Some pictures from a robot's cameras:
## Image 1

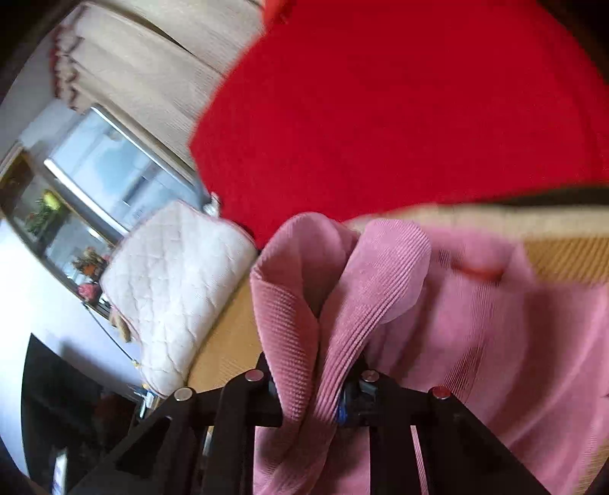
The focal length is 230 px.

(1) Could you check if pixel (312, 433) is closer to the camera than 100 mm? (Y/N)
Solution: Y
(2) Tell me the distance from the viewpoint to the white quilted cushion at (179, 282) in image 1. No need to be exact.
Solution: approx. 557 mm
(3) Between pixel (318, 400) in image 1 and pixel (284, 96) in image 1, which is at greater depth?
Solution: pixel (284, 96) in image 1
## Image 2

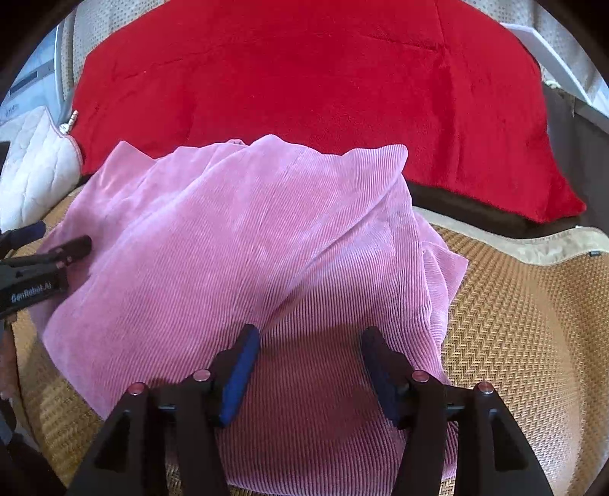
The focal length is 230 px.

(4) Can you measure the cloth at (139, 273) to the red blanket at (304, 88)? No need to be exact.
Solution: approx. 320 mm
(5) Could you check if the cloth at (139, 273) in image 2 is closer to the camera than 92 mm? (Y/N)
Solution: N
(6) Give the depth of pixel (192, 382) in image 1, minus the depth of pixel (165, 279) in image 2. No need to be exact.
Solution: 305 mm
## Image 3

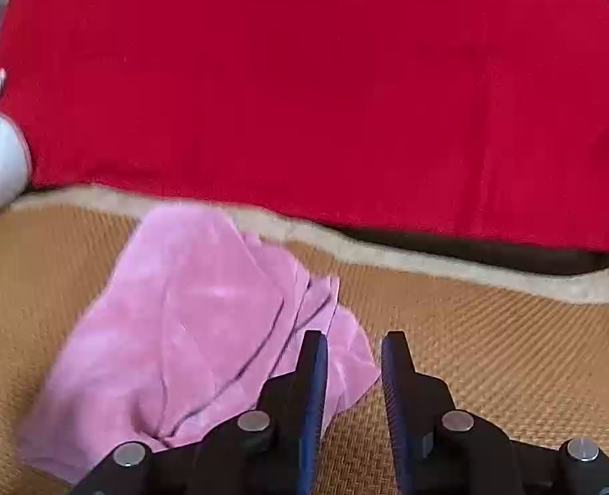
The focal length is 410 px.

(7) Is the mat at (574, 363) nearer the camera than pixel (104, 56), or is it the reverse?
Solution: the mat at (574, 363)
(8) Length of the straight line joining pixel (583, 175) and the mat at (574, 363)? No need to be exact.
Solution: approx. 311 mm
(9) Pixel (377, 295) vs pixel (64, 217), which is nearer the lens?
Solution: pixel (377, 295)
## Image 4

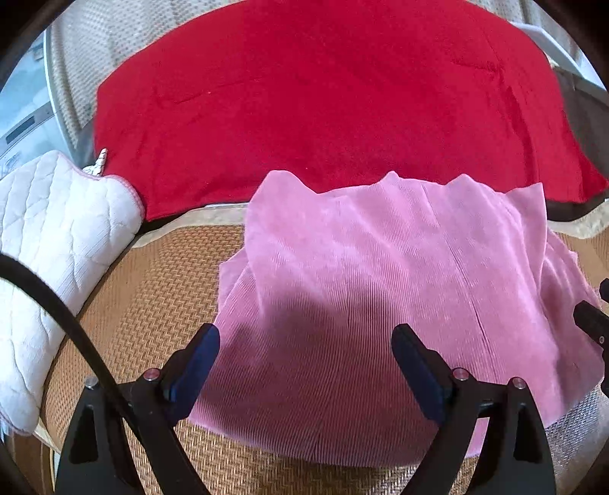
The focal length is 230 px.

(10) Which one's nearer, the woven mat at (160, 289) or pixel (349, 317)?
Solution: pixel (349, 317)
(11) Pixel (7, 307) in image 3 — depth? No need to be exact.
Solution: approx. 374 mm
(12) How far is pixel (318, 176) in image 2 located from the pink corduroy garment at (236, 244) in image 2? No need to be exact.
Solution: approx. 84 mm
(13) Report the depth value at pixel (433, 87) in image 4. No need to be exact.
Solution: approx. 267 mm
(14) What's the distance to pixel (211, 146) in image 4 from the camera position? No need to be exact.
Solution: approx. 347 mm
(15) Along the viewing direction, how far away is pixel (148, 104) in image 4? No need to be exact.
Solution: approx. 337 mm
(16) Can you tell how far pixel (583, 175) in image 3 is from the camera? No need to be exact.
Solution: approx. 512 mm
